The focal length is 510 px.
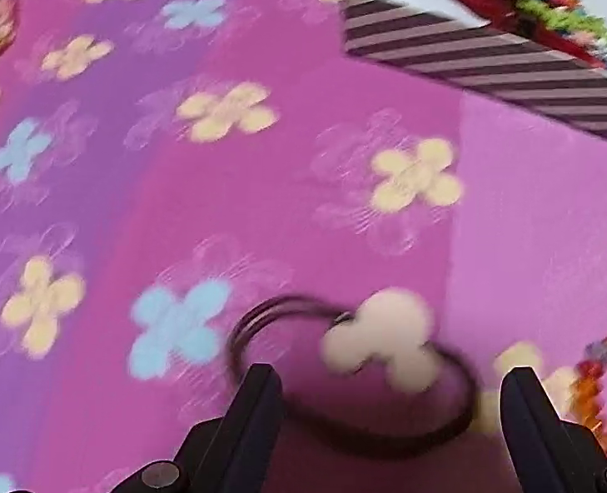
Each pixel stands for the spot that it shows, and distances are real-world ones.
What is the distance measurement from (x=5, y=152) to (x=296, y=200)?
15.9cm

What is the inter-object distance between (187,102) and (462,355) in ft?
0.537

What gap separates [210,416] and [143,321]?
0.043 m

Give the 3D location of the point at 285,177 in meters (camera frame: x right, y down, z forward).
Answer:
(-0.008, -0.027, 0.202)

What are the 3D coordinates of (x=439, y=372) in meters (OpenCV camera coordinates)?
(0.043, 0.041, 0.157)

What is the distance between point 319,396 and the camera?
0.516 feet

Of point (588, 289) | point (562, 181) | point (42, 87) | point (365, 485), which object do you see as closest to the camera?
point (365, 485)

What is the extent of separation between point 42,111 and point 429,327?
0.723 feet

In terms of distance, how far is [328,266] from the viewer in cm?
18.0

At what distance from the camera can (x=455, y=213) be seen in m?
0.187

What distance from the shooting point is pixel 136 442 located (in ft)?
0.507

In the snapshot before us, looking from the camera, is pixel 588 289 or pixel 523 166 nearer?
pixel 588 289

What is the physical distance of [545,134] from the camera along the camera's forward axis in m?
0.204

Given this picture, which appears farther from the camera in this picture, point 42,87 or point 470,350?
point 42,87

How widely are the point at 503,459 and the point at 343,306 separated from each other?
0.240 ft

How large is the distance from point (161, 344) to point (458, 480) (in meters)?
0.107

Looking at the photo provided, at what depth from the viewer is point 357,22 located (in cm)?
21.5

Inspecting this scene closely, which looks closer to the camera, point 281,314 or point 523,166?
point 281,314

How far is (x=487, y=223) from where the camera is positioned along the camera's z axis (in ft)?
0.602

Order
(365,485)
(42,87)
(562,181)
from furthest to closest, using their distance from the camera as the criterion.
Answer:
(42,87) → (562,181) → (365,485)

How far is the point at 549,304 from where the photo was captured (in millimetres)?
165

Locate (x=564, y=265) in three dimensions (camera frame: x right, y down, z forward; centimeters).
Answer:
(9.5, 0.7, 17.2)

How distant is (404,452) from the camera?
0.145 m
